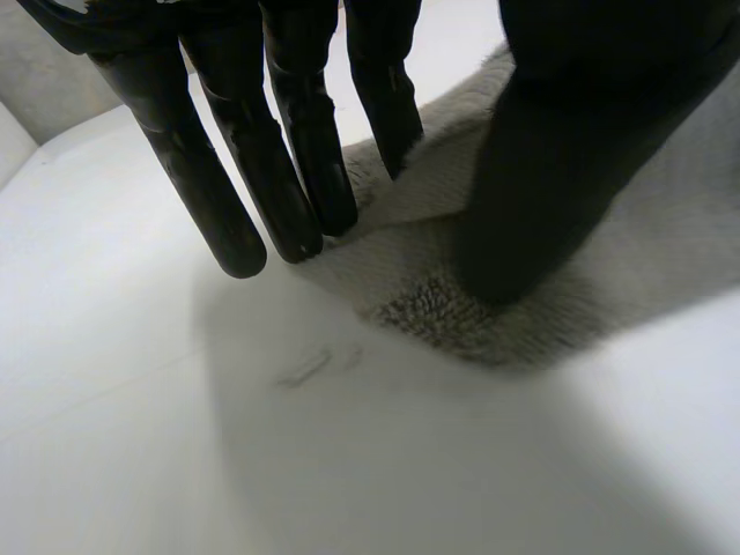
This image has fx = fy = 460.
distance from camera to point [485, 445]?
9.8 cm.
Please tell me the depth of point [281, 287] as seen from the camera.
16.4 cm.
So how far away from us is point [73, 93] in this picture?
55.6 cm.
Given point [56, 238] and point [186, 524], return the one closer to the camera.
Point [186, 524].
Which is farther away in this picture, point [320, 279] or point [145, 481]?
Point [320, 279].
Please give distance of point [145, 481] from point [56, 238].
22.8 cm.
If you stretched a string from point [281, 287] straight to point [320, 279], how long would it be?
1.6 cm.
